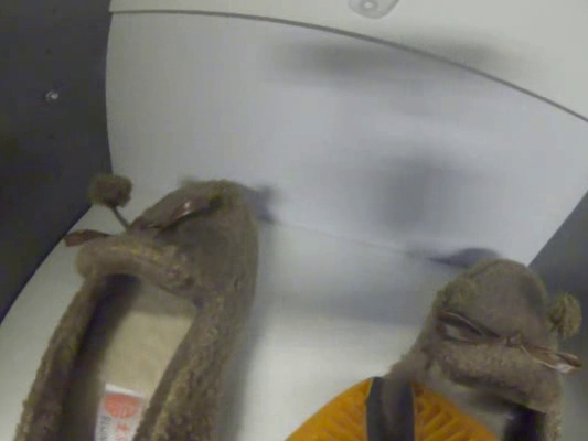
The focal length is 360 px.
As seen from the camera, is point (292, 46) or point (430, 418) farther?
point (292, 46)

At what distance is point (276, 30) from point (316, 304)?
7.17 inches

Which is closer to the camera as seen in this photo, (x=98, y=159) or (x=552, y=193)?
(x=552, y=193)

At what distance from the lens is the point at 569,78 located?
0.145 metres

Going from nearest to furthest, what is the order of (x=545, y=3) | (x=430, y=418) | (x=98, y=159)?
1. (x=430, y=418)
2. (x=545, y=3)
3. (x=98, y=159)

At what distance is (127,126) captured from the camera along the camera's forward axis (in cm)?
24.3

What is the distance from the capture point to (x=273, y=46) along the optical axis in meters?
0.185

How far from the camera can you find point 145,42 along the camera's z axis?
0.195 meters

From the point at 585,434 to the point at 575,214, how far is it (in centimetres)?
16.9

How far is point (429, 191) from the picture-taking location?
0.728 feet

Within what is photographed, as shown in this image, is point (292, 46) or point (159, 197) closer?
point (292, 46)

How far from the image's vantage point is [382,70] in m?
0.179

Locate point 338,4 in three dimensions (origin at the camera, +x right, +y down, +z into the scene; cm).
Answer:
(1.3, -13.1, 16.0)

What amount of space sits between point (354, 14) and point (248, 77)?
0.240 feet

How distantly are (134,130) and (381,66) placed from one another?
0.588ft

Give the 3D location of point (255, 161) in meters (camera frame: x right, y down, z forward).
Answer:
(-0.027, -0.045, 0.240)

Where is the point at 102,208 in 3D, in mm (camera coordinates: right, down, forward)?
(-150, -12, 251)

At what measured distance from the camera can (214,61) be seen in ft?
0.649

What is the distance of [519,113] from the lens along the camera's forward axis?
0.170 metres

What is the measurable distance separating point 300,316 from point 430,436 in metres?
0.118

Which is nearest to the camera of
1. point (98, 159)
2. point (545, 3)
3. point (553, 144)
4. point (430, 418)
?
point (430, 418)

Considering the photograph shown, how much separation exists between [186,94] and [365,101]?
0.376ft

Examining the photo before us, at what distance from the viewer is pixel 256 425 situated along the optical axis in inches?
5.59
